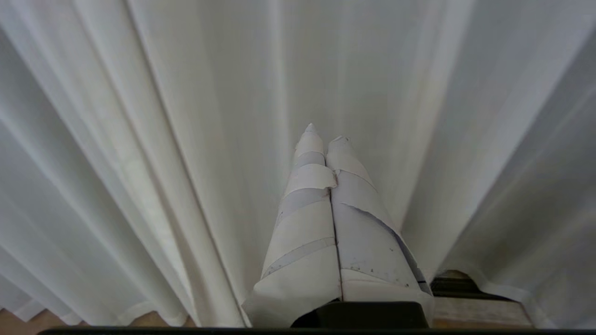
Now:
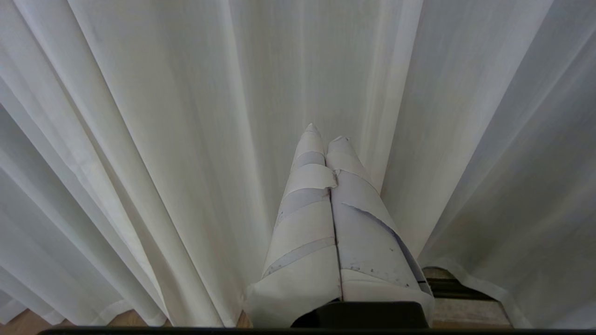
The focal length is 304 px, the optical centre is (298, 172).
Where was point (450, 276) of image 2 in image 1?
[468, 277]
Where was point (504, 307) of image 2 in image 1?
[526, 308]
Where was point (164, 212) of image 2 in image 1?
[198, 211]
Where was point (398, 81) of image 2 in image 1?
[440, 81]
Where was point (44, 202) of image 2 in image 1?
[78, 200]
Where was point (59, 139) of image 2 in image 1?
[105, 136]
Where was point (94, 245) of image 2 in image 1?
[122, 244]
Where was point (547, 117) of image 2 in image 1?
[581, 118]
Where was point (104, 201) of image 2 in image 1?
[143, 199]
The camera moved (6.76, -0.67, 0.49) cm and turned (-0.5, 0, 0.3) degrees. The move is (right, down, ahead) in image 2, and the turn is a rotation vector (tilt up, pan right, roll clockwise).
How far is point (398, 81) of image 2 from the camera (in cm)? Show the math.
Same point in image 1: (440, 81)
Lens distortion: small
Corrected for the turn = (440, 81) rotated by (0.5, 0, -0.3) degrees = (440, 77)
Parallax in x = 440 - 398 = 42 px
Pixels from centre = 440 - 298 = 142 px
Depth = (focal length * move right - pixels from centre * move ahead) / parallax = (304 * 6.76 - 142 * 0.49) / 42 = (2055.04 - 69.58) / 42 = 1985.46 / 42 = 47.3 cm
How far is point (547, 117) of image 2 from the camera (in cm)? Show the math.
Same point in image 1: (581, 118)
Lens distortion: small
Corrected for the turn = (581, 118) rotated by (0.5, 0, -0.3) degrees = (581, 114)
Parallax in x = 581 - 547 = 34 px
Pixels from centre = 581 - 298 = 283 px
Depth = (focal length * move right - pixels from centre * move ahead) / parallax = (304 * 6.76 - 283 * 0.49) / 34 = (2055.04 - 138.67) / 34 = 1916.37 / 34 = 56.4 cm
